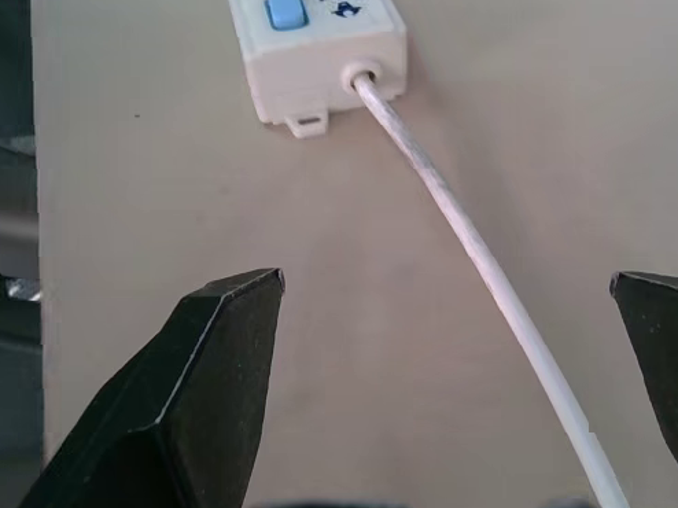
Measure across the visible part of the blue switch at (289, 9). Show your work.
Real span ≈ 1.2 cm
Edges: (268, 15), (303, 6)
Span in the image = √((303 - 268)² + (15 - 6)²) = 36 px
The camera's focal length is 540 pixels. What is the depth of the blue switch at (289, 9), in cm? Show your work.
Depth = focal length · real span / span in the image = 540 · 1.2 / 36 = 18.0 cm
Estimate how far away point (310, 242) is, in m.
0.180
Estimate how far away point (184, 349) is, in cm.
6.5
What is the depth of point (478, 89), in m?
0.225
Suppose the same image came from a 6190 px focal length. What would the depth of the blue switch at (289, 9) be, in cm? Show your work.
Depth = focal length · real span / span in the image = 6190 · 1.2 / 36 = 206.3 cm
